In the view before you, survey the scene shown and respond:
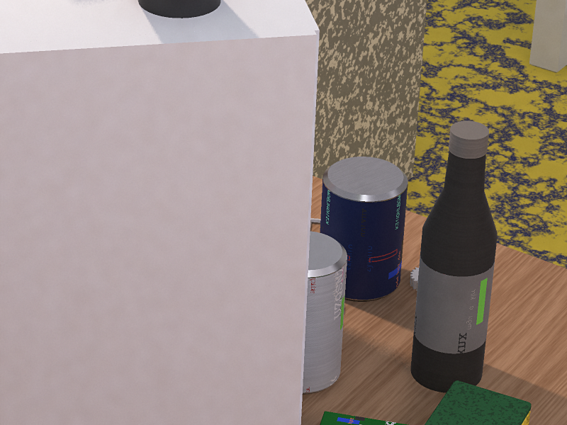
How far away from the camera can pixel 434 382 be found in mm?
1528

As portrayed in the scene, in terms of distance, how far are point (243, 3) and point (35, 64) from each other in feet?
0.491

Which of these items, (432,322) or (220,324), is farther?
(432,322)

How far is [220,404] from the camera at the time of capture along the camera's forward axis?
1312 millimetres

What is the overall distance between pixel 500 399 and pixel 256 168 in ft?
1.185

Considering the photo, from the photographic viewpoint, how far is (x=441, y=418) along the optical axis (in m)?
1.444

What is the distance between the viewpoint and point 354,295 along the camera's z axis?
5.356 feet

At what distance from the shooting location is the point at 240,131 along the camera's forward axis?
1199 millimetres

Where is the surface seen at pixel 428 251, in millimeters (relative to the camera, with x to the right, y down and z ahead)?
(115, 31, 1475)

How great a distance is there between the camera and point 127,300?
125.0cm

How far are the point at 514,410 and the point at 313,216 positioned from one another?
37.3cm

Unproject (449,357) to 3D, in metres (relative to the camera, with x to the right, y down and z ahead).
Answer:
(0.135, 0.118, 1.512)

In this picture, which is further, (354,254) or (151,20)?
(354,254)

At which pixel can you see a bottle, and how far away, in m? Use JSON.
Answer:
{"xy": [456, 269], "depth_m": 1.467}

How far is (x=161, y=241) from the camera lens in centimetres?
123.1

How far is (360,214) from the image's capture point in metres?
1.589

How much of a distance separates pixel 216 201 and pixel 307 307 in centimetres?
27.0

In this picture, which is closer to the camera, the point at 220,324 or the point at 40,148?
the point at 40,148
